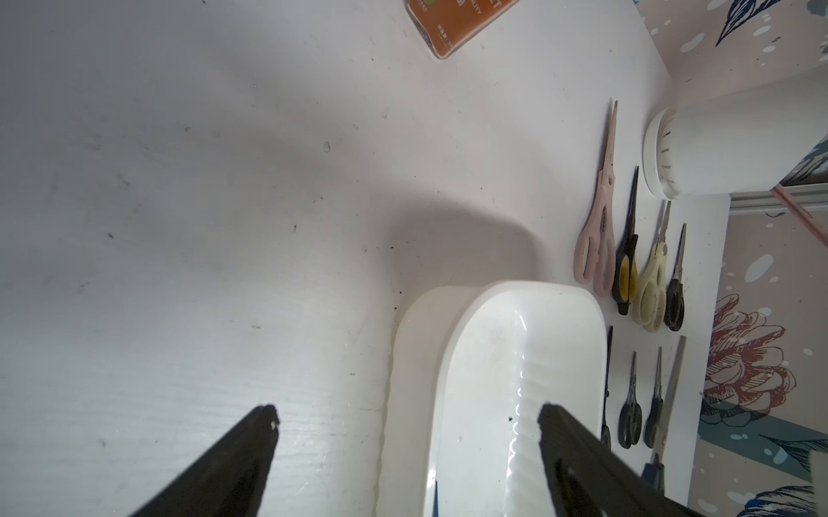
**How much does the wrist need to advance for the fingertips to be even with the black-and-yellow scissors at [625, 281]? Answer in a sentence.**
For the fingertips to be even with the black-and-yellow scissors at [625, 281], the arm must advance 24.1 cm.

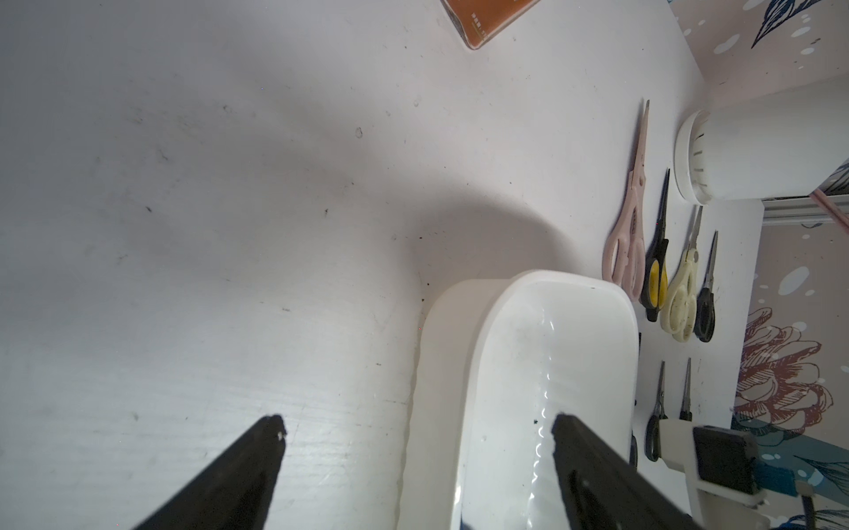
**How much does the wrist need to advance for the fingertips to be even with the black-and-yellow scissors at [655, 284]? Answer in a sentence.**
For the fingertips to be even with the black-and-yellow scissors at [655, 284], the arm must advance 23.9 cm.

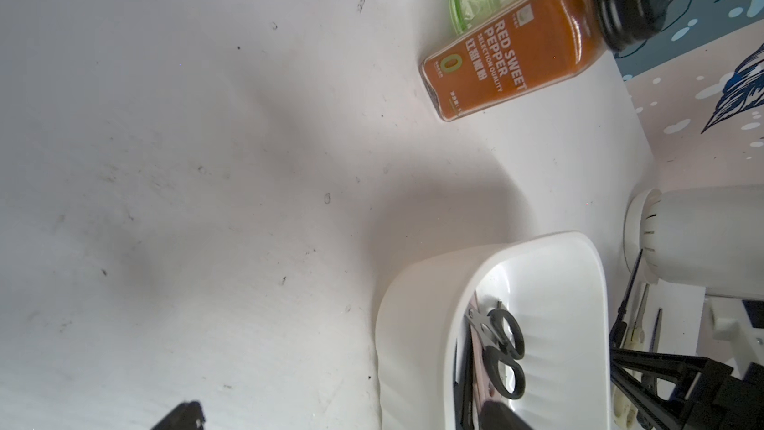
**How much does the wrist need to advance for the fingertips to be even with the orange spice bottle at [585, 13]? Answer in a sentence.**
For the fingertips to be even with the orange spice bottle at [585, 13], the arm must advance 10.1 cm.

